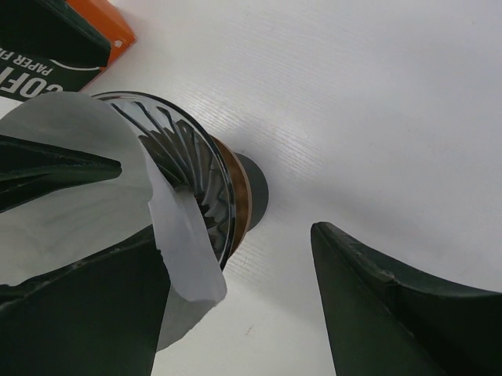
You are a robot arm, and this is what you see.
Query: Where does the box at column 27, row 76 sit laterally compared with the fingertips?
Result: 0.218 m to the left
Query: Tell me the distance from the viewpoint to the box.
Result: about 0.301 m
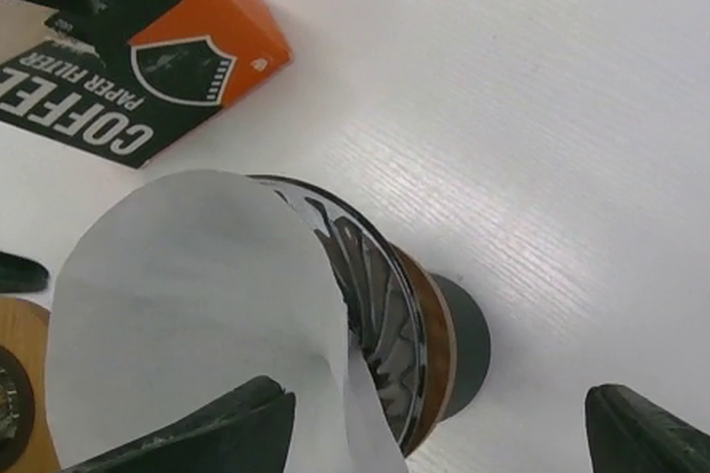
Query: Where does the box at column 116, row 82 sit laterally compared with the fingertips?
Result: 0.181 m to the left
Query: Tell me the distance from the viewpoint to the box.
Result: about 0.343 m
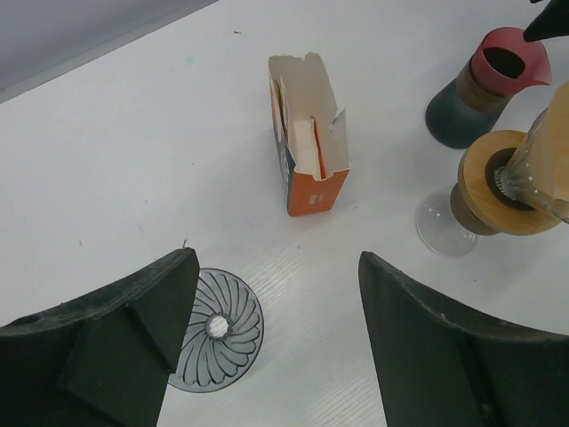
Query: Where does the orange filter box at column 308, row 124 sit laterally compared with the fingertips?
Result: 0.028 m to the right
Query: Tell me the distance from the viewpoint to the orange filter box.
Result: about 0.466 m
